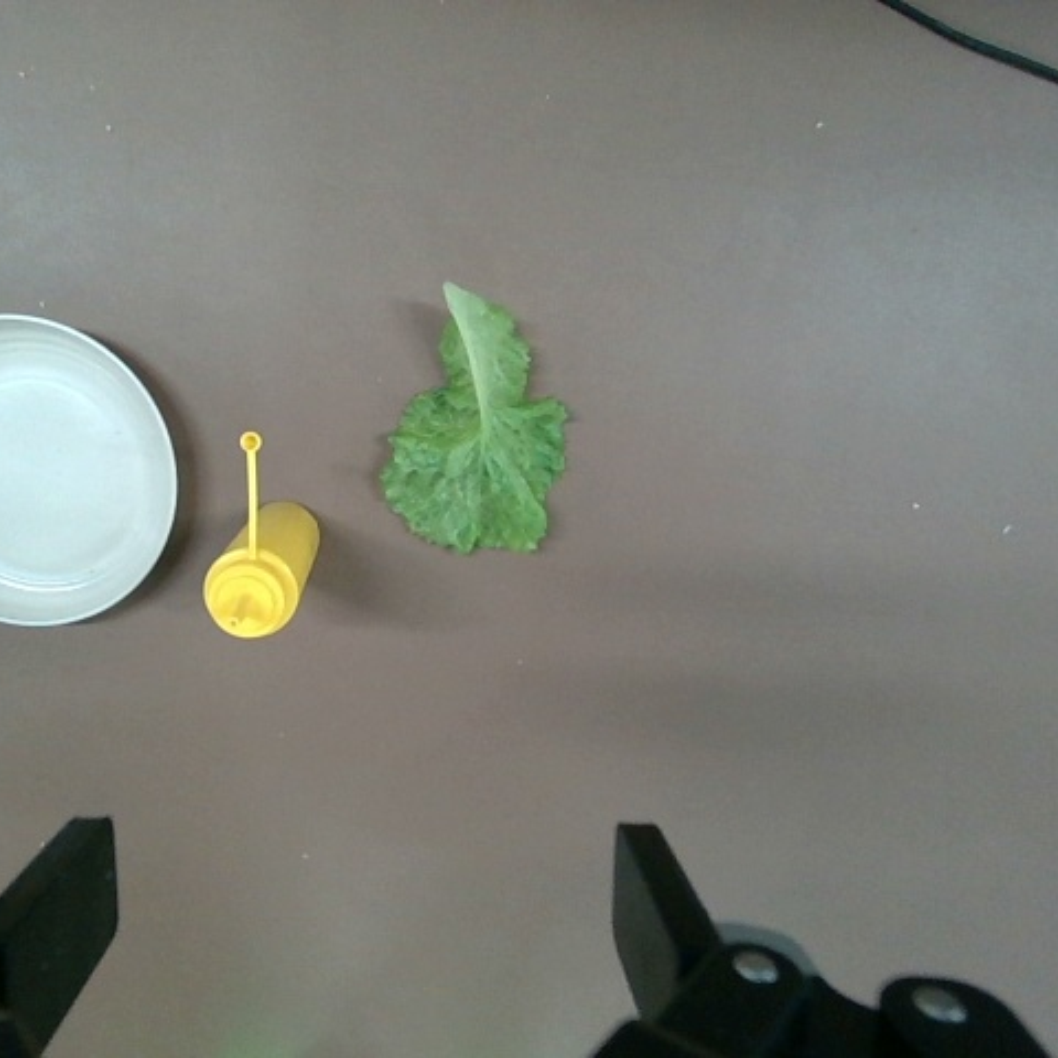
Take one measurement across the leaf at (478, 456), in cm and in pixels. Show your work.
Physical size ≈ 14.0 cm
Edges: (446, 545), (522, 338)
Apparent size = √((522 − 446)² + (545 − 338)²) = 221 px
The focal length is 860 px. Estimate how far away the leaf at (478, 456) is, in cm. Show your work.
Depth = focal length × physical size ÷ apparent size = 860 × 14.0 ÷ 221 = 54.5 cm
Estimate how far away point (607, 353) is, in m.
0.545
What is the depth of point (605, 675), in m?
0.589
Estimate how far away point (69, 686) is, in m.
0.593
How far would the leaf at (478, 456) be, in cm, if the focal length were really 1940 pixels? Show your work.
Depth = focal length × physical size ÷ apparent size = 1940 × 14.0 ÷ 221 = 122.9 cm
